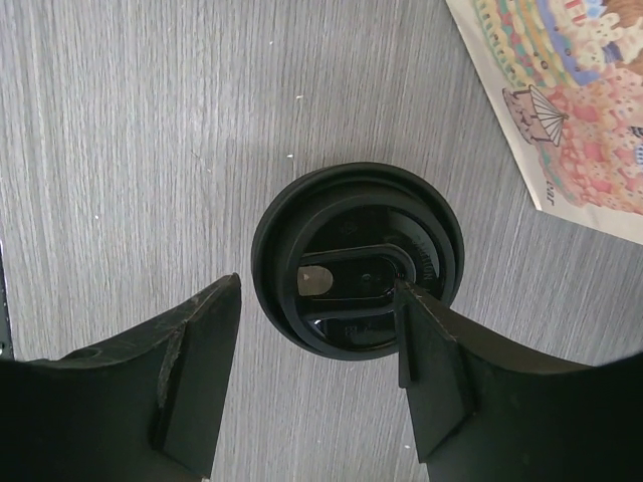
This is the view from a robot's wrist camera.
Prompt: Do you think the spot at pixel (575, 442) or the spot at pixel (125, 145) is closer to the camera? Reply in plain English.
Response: Of the spot at pixel (575, 442) and the spot at pixel (125, 145), the camera is closer to the spot at pixel (575, 442).

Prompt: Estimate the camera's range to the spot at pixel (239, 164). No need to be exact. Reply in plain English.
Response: The camera sees the spot at pixel (239, 164) at a depth of 0.24 m.

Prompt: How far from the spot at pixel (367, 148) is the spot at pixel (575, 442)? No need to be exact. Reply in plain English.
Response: The estimated distance from the spot at pixel (367, 148) to the spot at pixel (575, 442) is 0.21 m.

